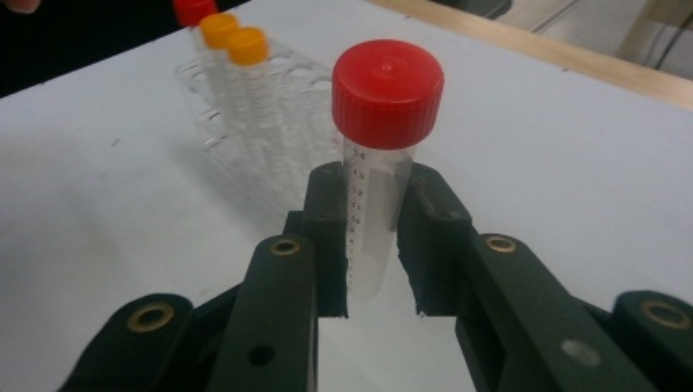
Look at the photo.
gripper aperture needed for the red cap located at <388, 74> in millimeters?
Approximately 19 mm.
How much distance separates the camera from the red cap located at <388, 74> in millimeters?
Approximately 62 mm.
